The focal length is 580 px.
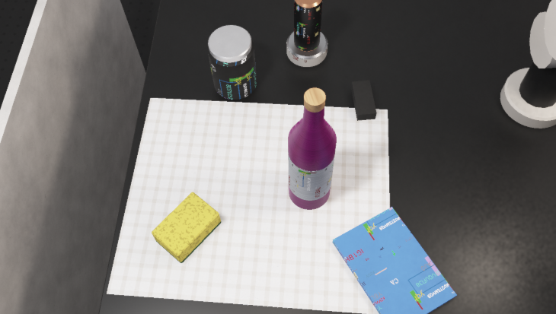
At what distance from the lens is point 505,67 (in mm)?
1200

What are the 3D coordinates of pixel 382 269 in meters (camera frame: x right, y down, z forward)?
(0.176, 0.189, 0.985)

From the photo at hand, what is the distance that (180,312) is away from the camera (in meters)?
0.969

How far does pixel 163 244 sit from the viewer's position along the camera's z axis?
988 millimetres

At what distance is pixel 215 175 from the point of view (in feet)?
3.574

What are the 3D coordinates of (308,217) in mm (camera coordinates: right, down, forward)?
(54, 108, 1045)

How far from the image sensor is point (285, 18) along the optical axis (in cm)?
127.7

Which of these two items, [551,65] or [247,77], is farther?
[247,77]

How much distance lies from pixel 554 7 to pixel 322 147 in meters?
0.390

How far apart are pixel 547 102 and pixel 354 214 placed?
1.375 ft

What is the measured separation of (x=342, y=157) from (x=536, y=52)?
38.3 centimetres

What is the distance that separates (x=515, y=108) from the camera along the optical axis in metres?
1.112

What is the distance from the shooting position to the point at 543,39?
0.984m

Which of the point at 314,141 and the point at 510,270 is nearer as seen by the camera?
the point at 314,141

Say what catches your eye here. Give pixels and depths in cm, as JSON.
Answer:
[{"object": "sponge", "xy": [186, 227], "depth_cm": 99.5}, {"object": "can", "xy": [307, 18], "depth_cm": 109.7}, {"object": "bottle", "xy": [311, 154], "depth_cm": 88.2}, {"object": "jar", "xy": [232, 61], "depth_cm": 106.8}]

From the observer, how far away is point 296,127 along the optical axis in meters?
0.882

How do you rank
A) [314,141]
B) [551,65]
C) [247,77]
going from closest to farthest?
[314,141], [551,65], [247,77]

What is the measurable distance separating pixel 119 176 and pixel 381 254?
3.126ft
